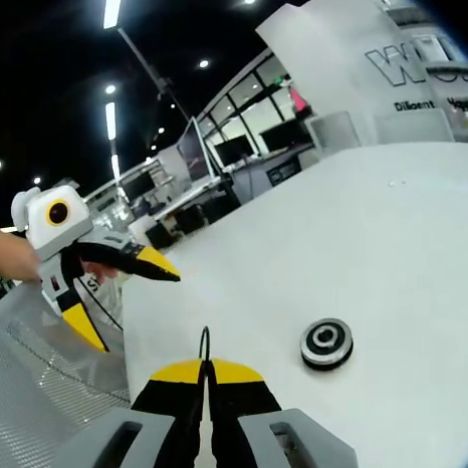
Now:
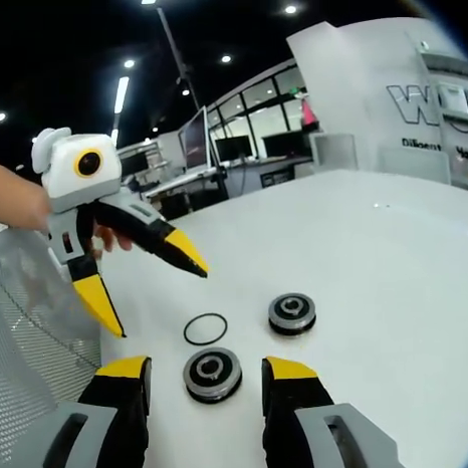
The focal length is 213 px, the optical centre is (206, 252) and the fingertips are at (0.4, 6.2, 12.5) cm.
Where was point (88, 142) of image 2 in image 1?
[53, 195]
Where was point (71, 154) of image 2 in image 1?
[41, 209]
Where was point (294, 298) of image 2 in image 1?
[327, 326]
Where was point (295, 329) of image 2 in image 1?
[332, 364]
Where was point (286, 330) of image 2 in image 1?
[322, 366]
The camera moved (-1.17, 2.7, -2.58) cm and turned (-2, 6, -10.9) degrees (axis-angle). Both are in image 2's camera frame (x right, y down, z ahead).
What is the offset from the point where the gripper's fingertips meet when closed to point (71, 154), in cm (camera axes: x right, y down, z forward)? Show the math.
In image 1: (41, 209)
Lens distortion: large, but it mostly cancels out here
Without the rotation = (41, 209) rotated by (2, -6, 10.9) degrees = (14, 161)
Parallax in x = 14 − 71 = -57 px
Pixels from centre = 14 − 206 = -192 px
Depth = (focal length × move right − pixels from centre × move ahead) ÷ parallax = (213 × (-1.17) − (-192) × (-2.58)) ÷ (-57) = (-249.21 − 495.36) ÷ (-57) = -744.57 ÷ (-57) = 13.1 cm
Right of the camera ≈ -10.7 cm
Down from the camera ≈ -7.9 cm
Offset = (right, down, depth) − fingertips = (-10.7, -7.9, 13.1) − (0.4, 6.2, 12.5) = (-11.1, -14.1, 0.6) cm
Between the fingers? no
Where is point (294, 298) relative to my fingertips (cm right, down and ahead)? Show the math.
In image 1: (327, 326)
Lens distortion: too large to triangulate
Estimated depth ≈ 17.4 cm
Right of the camera ≈ 7.8 cm
Down from the camera ≈ 4.1 cm
Offset = (right, down, depth) − fingertips = (7.8, 4.1, 17.4) − (0.4, 6.2, 12.5) = (7.4, -2.1, 4.9) cm
Between the fingers? no
